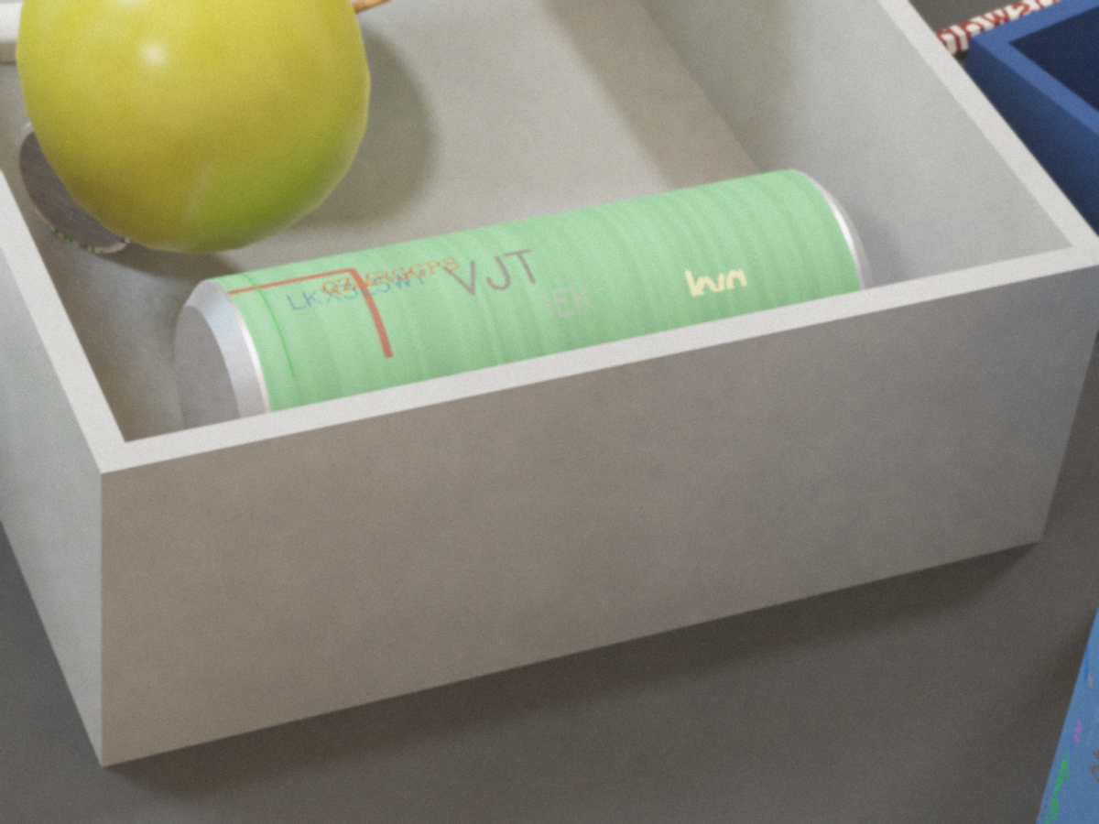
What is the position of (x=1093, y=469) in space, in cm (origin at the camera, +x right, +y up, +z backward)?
(11.5, -1.2, -69.2)

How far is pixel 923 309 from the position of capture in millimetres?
612

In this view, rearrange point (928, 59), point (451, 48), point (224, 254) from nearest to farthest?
point (928, 59) < point (224, 254) < point (451, 48)

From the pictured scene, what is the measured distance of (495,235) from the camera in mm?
645

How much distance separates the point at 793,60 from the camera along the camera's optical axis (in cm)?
72.4

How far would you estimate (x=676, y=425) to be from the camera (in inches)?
23.86

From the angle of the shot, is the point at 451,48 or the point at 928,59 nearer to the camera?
the point at 928,59

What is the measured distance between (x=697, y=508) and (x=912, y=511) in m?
0.05

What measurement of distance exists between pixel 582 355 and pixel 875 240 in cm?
13.4

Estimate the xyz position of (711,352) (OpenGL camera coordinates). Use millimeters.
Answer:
(29, 11, -596)

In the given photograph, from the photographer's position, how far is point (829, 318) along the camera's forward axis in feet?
1.98

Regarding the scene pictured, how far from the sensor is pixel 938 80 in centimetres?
66.4

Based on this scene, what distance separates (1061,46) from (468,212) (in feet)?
0.47

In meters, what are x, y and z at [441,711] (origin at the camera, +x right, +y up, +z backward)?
(-0.020, -0.057, -0.624)

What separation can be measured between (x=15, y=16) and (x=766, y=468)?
0.773 feet

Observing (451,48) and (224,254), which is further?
(451,48)

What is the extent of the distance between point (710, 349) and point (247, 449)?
0.290 feet

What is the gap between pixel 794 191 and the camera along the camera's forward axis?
662 millimetres

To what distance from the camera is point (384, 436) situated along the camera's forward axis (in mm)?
577

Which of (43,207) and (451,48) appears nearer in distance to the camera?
(43,207)

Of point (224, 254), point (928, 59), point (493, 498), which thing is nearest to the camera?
point (493, 498)

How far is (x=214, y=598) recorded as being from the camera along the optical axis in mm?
588

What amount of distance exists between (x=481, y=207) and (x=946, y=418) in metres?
0.14
